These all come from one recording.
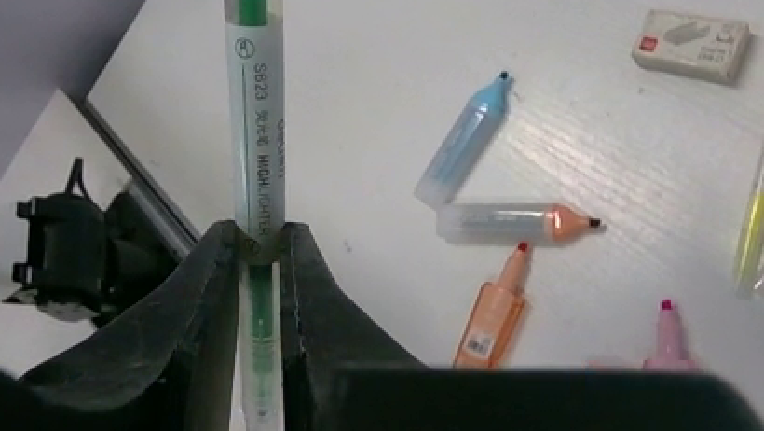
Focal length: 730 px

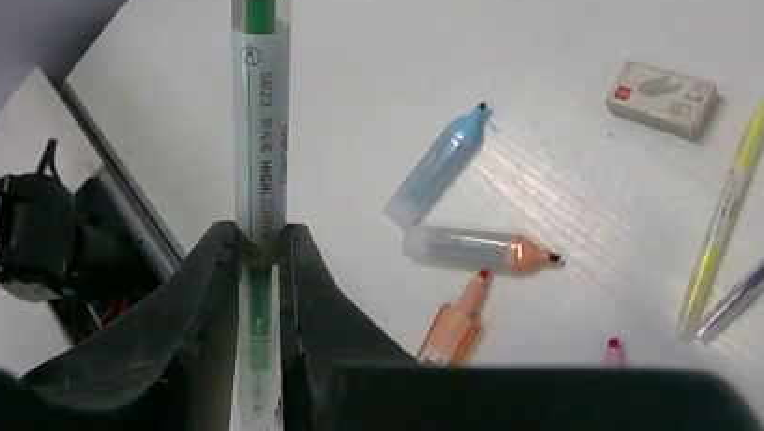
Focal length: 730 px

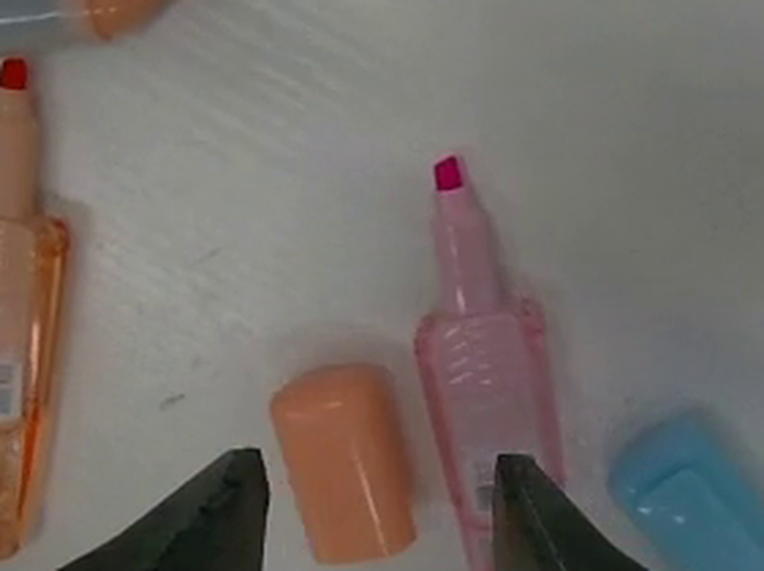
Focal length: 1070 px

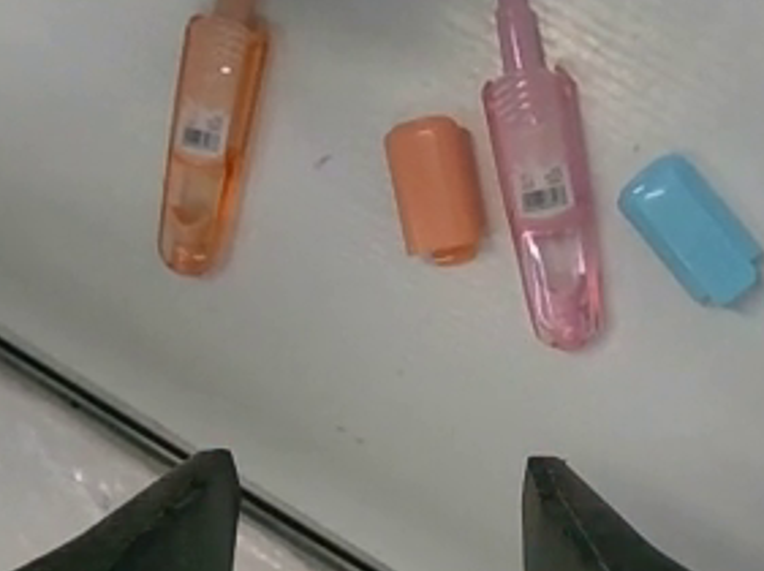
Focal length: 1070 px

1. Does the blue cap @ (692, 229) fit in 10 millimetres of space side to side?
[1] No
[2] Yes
1
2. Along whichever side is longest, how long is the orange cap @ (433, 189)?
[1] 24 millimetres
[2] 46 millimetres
2
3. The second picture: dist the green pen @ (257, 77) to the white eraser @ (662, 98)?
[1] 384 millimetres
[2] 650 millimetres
1
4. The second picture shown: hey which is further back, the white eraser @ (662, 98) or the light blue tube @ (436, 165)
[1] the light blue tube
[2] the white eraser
1
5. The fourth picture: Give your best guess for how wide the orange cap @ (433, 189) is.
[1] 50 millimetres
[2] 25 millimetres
2
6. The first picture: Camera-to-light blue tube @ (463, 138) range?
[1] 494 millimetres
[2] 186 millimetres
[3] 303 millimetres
1
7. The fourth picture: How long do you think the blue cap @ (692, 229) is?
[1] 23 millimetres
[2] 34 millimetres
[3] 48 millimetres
3
